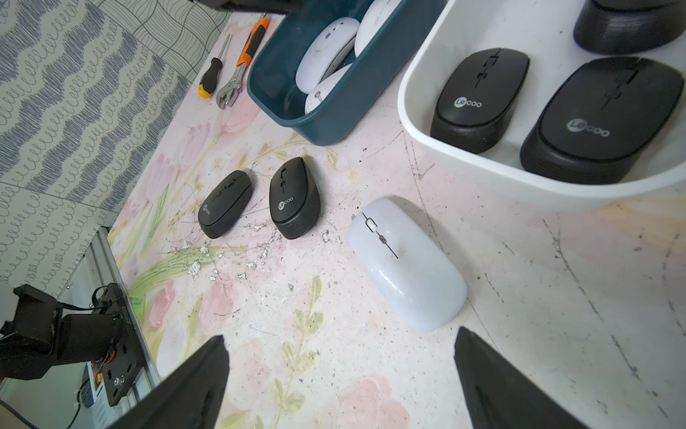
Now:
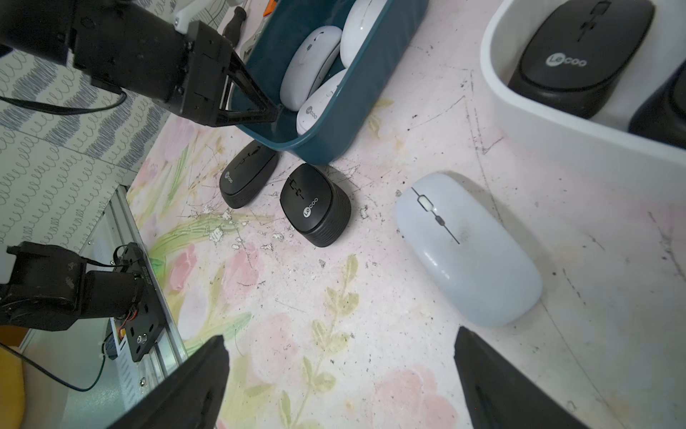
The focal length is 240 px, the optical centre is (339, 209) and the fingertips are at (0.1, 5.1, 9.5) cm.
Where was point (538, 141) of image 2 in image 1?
[453, 167]
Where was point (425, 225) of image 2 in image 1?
[372, 243]
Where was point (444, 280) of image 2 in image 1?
[389, 292]
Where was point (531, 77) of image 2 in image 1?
[445, 116]
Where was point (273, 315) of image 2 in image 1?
[247, 341]
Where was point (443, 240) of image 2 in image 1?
[386, 256]
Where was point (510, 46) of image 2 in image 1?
[428, 91]
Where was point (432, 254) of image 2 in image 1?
[378, 269]
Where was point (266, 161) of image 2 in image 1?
[241, 192]
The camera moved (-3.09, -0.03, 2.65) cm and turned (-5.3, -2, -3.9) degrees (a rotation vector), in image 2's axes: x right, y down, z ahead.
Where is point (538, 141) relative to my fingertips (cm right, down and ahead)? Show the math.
In image 1: (453, 167)
Lens distortion: small
With the camera's turn undone = (453, 167) rotated by (5.3, 2, 3.9) degrees = (469, 151)
Shift in x = 469 - 538 = -69 px
Pixels from centre = 469 - 339 = 130 px
Depth = (focal length × move right - pixels from centre × move ahead) / shift = (240 × (-3.09) - 130 × 2.65) / (-69) = (-741.6 - 344.5) / (-69) = -1086.1 / (-69) = 15.7 cm
Right of the camera ≈ 13.1 cm
Down from the camera ≈ -4.2 cm
Offset = (right, down, depth) - fingertips = (13.1, -4.2, 15.7) - (0.1, 5.1, 9.5) = (13.0, -9.3, 6.2) cm
Would the fingertips close on that exact spot? no
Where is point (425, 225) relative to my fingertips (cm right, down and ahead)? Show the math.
In image 1: (372, 243)
Lens distortion: small
With the camera's turn undone = (372, 243) rotated by (5.3, 2, 3.9) degrees = (379, 223)
Shift in x = 379 - 425 = -46 px
Pixels from centre = 379 - 339 = 40 px
Depth = (focal length × move right - pixels from centre × move ahead) / shift = (240 × (-3.09) - 40 × 2.65) / (-46) = (-741.6 - 106) / (-46) = -847.6 / (-46) = 18.4 cm
Right of the camera = (x - centre x) × depth / focal length = (425 - 339) × 18.4 / 240 = 6.6 cm
Down from the camera = (y - centre y) × depth / focal length = (225 - 209) × 18.4 / 240 = 1.2 cm
Offset = (right, down, depth) - fingertips = (6.6, 1.2, 18.4) - (0.1, 5.1, 9.5) = (6.5, -3.9, 8.9) cm
Would the fingertips close on that exact spot? no
